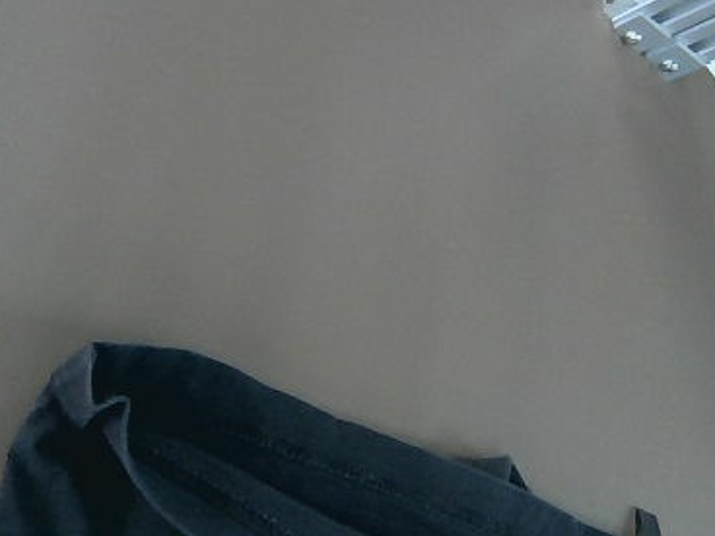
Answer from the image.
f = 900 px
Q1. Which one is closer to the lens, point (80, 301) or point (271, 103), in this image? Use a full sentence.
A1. In this photo, of point (80, 301) and point (271, 103), the one closer to the camera is point (80, 301).

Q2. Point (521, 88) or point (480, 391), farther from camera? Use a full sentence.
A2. From the camera's viewpoint, the farther of point (521, 88) and point (480, 391) is point (521, 88).

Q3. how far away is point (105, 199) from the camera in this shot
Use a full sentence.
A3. In this image, the depth of point (105, 199) is roughly 12.4 inches.

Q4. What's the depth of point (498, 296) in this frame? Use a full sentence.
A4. The z-distance from the camera to point (498, 296) is 16.7 inches.

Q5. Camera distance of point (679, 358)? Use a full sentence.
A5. Point (679, 358) lies at roughly 19.5 inches from the camera.

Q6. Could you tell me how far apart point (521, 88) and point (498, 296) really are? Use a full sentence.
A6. Point (521, 88) and point (498, 296) are 4.5 inches apart.

